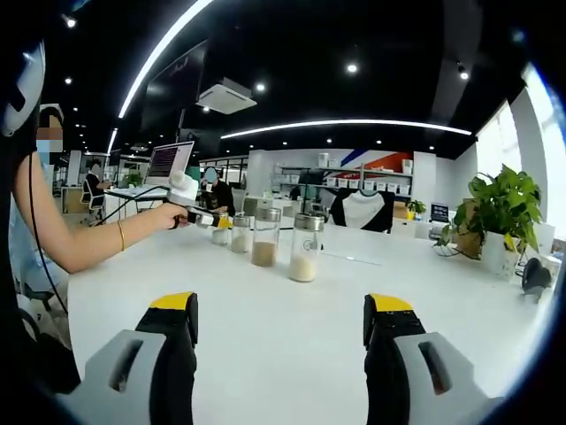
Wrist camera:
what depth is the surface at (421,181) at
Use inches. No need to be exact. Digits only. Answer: 149
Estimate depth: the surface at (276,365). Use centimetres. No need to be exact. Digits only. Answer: 13
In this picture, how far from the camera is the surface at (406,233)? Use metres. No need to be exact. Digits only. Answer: 2.31
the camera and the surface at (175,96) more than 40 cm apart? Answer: Yes
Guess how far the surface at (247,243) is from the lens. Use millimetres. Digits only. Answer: 461
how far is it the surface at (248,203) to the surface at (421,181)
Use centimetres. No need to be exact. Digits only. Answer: 433
